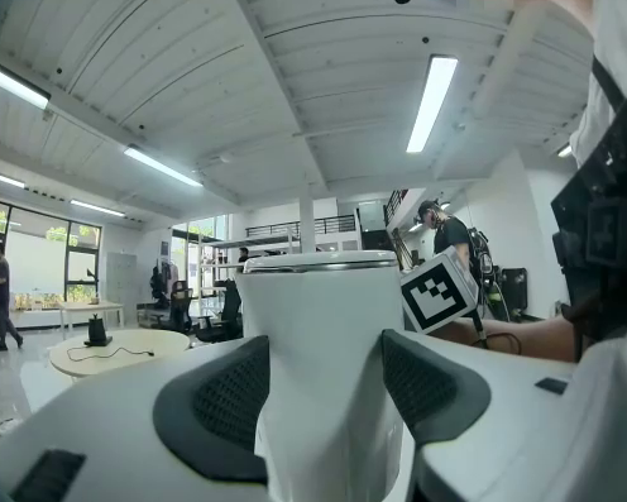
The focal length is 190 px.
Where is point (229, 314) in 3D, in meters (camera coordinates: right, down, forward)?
(-1.166, 0.872, 2.484)

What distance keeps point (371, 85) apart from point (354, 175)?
174.1 cm

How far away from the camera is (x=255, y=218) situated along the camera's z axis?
581.9 centimetres

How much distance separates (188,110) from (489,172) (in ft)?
14.909

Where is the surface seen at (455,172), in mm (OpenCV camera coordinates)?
(2497, -1395, 2715)

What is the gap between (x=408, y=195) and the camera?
4.213 meters

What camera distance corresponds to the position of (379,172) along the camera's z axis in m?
2.963

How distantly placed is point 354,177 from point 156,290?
5.301 metres

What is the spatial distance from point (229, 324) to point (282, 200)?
2.296 meters

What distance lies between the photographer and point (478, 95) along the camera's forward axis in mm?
1166

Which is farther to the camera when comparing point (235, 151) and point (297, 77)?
point (235, 151)

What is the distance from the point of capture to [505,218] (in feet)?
7.640

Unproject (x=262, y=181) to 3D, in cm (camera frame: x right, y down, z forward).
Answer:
(-88.2, -118.2, 311.0)

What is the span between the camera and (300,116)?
170.5cm

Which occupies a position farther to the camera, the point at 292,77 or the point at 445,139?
the point at 445,139

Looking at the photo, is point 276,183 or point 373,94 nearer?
point 373,94

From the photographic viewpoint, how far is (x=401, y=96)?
142.6 centimetres

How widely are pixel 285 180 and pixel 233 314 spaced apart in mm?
2242

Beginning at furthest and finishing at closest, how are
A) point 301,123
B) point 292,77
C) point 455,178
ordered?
point 455,178
point 301,123
point 292,77

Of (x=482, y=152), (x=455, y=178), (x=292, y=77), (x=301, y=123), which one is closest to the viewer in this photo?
(x=292, y=77)

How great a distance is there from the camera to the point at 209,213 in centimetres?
379.4

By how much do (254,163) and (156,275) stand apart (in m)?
3.968

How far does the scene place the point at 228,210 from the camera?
381.0cm
